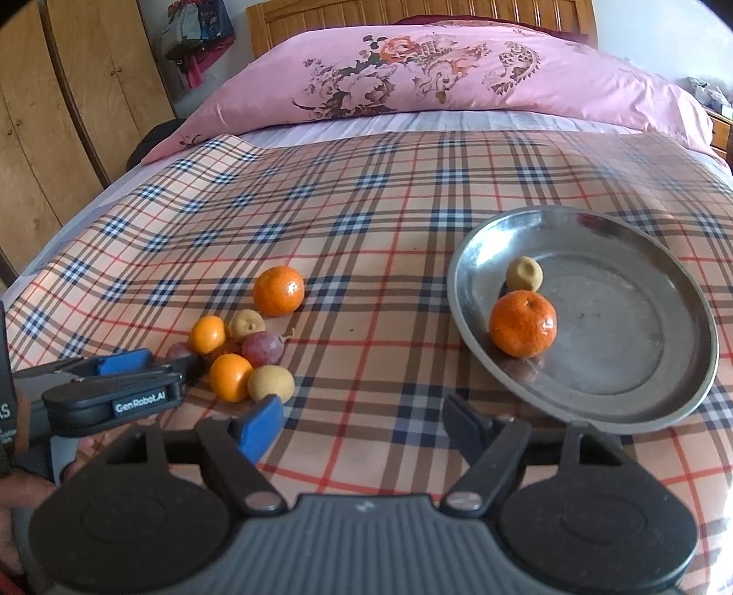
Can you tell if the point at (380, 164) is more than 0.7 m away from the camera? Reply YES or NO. NO
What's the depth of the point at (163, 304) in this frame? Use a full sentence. The point at (163, 304) has a depth from the camera of 0.320 m.
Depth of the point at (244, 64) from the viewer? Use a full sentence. The point at (244, 64) has a depth from the camera of 1.630 m.
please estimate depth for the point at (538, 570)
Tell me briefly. The point at (538, 570) sits 0.037 m from the camera.
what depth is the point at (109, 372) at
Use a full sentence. The photo places the point at (109, 372) at a depth of 0.209 m.
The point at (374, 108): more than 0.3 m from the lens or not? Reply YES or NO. YES
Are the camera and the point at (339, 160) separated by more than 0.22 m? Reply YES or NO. YES
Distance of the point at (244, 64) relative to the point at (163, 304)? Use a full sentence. The 3D distance between the point at (163, 304) and the point at (244, 64) comes to 2.162 m.
